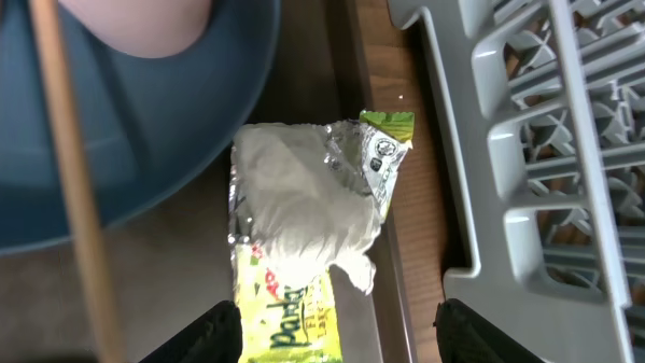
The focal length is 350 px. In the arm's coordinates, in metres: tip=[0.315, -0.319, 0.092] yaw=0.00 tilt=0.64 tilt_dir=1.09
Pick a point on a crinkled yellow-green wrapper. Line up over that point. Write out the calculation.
Crinkled yellow-green wrapper: pixel (285, 327)
Where the gripper would land: (286, 284)
Error right in the picture: about 0.004 m
Error up in the picture: about -0.024 m
Picture right, in the arm's axes = (cos(yaw), sin(yaw)) = (cos(0.00), sin(0.00)) = (1.000, 0.000)
Picture up, in the arm's axes = (-sin(yaw), cos(yaw)) = (0.000, 1.000)
Move = error right * picture right + error up * picture up = 0.004 * (1.000, 0.000) + (-0.024) * (0.000, 1.000) = (0.004, -0.024) m
Goal = tip + move = (0.315, -0.319) + (0.004, -0.024) = (0.319, -0.343) m
Length of the move = sqrt(0.004^2 + (-0.024)^2) = 0.024 m
Lined up already (within 0.02 m)? 0.024 >= 0.02, so no
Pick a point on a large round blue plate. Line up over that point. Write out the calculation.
Large round blue plate: pixel (152, 120)
Where the gripper would land: (286, 284)
Error right in the picture: about -0.062 m
Error up in the picture: about 0.075 m
Picture right, in the arm's axes = (cos(yaw), sin(yaw)) = (cos(0.00), sin(0.00)) = (1.000, 0.000)
Picture up, in the arm's axes = (-sin(yaw), cos(yaw)) = (0.000, 1.000)
Move = error right * picture right + error up * picture up = -0.062 * (1.000, 0.000) + 0.075 * (0.000, 1.000) = (-0.062, 0.075) m
Goal = tip + move = (0.315, -0.319) + (-0.062, 0.075) = (0.253, -0.244) m
Length of the move = sqrt((-0.062)^2 + 0.075^2) = 0.097 m
Lined up already (within 0.02 m)? 0.097 >= 0.02, so no
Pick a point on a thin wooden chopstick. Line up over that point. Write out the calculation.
Thin wooden chopstick: pixel (76, 205)
Where the gripper would land: (286, 284)
Error right in the picture: about -0.075 m
Error up in the picture: about 0.031 m
Picture right, in the arm's axes = (cos(yaw), sin(yaw)) = (cos(0.00), sin(0.00)) = (1.000, 0.000)
Picture up, in the arm's axes = (-sin(yaw), cos(yaw)) = (0.000, 1.000)
Move = error right * picture right + error up * picture up = -0.075 * (1.000, 0.000) + 0.031 * (0.000, 1.000) = (-0.075, 0.031) m
Goal = tip + move = (0.315, -0.319) + (-0.075, 0.031) = (0.240, -0.288) m
Length of the move = sqrt((-0.075)^2 + 0.031^2) = 0.081 m
Lined up already (within 0.02 m)? 0.081 >= 0.02, so no
